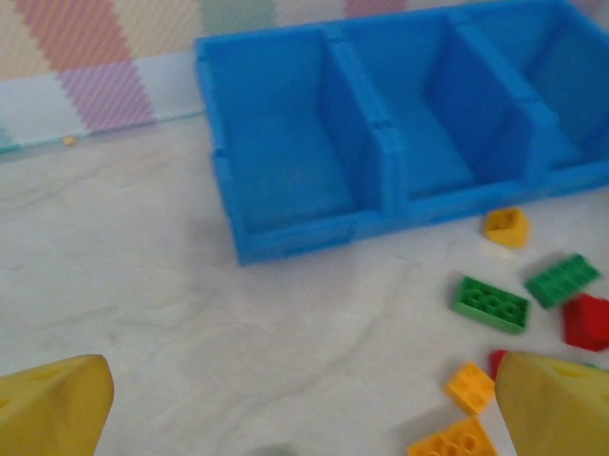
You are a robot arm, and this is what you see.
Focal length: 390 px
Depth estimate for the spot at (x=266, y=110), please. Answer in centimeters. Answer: I'd say 50.0 cm.
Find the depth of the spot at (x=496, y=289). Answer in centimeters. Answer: Approximately 36.4 cm.
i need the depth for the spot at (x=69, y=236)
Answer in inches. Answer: It's roughly 16.1 in from the lens.
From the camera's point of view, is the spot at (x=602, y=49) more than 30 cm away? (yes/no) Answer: Yes.
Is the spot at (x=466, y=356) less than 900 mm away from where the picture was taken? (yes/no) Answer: Yes.
